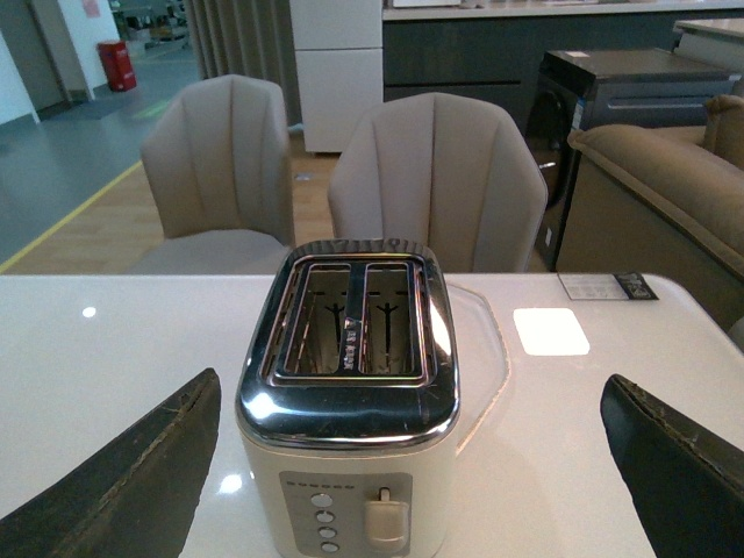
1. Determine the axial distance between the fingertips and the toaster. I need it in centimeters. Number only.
14.0
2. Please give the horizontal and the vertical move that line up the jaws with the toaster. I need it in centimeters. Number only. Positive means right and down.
[-2.4, 14.1]
